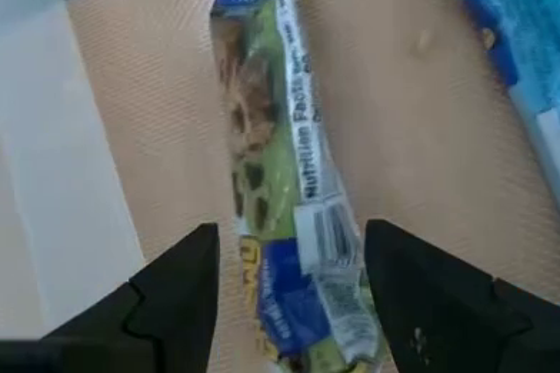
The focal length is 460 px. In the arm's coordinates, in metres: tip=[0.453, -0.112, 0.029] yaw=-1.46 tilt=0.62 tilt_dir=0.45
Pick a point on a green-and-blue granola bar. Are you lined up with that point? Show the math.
Green-and-blue granola bar: pixel (285, 165)
Where the gripper would land if it went straight down: (293, 236)
Error right in the image ≈ -0.002 m
Error up in the image ≈ 0.018 m
Image right, in the arm's axes = (cos(yaw), sin(yaw)) = (cos(-1.46), sin(-1.46)) = (0.111, -0.994)
Image up, in the arm's axes = (-sin(yaw), cos(yaw)) = (0.994, 0.111)
Move = error right * image right + error up * image up = -0.002 * (0.111, -0.994) + 0.018 * (0.994, 0.111) = (0.018, 0.004) m
New position = tip + move = (0.453, -0.112) + (0.018, 0.004) = (0.471, -0.108) m
Distance to move = sqrt(0.018^2 + 0.004^2) = 0.018 m
Lined up (within 0.02 m)? 0.018 < 0.02, so yes
